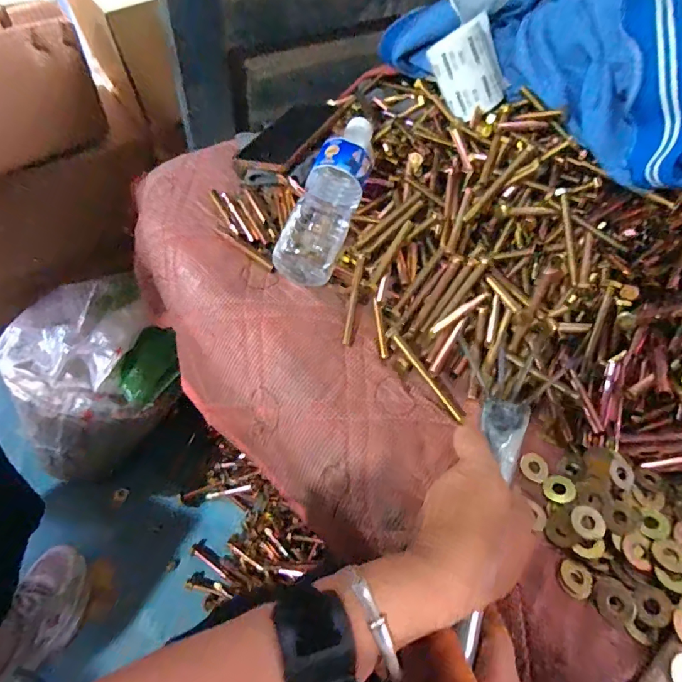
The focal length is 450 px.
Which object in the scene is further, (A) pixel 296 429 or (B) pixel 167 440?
(B) pixel 167 440

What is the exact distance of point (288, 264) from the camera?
1.483ft

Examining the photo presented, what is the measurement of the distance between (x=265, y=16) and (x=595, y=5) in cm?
43.1

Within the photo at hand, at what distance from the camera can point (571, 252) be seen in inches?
18.14

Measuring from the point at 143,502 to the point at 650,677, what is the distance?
2.497ft

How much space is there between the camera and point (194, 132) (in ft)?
2.238

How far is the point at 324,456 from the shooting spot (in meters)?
0.391

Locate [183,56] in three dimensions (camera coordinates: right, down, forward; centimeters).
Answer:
(-21.3, -38.4, 60.2)

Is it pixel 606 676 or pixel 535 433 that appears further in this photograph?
pixel 535 433

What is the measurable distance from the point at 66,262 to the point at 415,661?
31.87 inches

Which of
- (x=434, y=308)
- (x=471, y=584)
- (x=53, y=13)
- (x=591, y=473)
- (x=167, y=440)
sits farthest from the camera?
(x=167, y=440)

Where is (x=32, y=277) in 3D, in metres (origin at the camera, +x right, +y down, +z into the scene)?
(-0.528, -0.108, 0.763)

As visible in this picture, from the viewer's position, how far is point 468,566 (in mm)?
257

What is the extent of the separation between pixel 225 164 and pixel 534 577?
539 mm

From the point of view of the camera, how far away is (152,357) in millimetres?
691

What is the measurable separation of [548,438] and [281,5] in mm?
671

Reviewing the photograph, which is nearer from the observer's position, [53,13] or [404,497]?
[404,497]

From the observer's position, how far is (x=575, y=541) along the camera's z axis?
341 millimetres

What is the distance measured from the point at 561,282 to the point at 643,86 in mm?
192

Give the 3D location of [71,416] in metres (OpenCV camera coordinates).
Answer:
(-0.427, 0.119, 0.704)

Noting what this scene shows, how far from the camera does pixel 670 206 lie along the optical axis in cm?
44.9

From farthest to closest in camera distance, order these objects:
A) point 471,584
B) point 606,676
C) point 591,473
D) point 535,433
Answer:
point 535,433 → point 591,473 → point 606,676 → point 471,584

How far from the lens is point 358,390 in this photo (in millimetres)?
406
